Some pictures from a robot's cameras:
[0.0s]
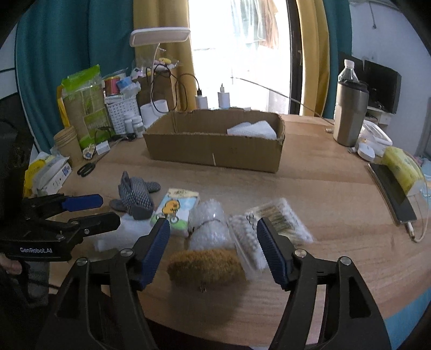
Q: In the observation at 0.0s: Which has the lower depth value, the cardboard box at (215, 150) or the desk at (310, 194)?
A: desk
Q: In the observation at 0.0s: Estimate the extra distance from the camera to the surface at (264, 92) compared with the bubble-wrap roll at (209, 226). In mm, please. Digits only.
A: 1588
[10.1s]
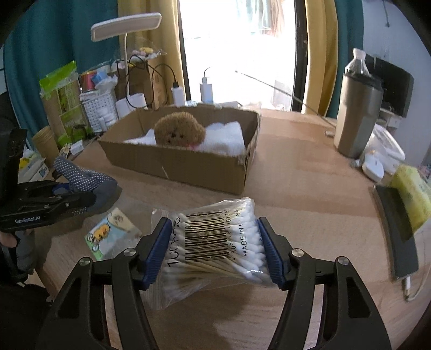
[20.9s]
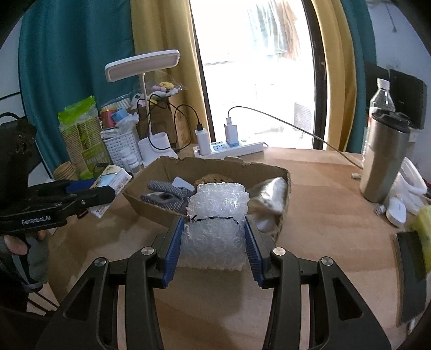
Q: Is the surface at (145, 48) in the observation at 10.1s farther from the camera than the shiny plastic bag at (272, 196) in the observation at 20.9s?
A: yep
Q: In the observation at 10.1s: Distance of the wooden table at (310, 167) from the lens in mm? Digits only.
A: 241
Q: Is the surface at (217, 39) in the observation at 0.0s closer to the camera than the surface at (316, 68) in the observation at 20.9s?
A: nope
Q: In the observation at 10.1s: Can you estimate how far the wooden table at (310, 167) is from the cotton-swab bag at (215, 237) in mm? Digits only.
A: 220
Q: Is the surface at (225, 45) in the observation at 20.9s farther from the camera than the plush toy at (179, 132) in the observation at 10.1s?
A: yep
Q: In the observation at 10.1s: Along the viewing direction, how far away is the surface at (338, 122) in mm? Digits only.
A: 246
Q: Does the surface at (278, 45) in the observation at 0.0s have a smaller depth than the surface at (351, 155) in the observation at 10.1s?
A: nope
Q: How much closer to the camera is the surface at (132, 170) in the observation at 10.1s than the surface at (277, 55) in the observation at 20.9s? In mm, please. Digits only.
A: 926
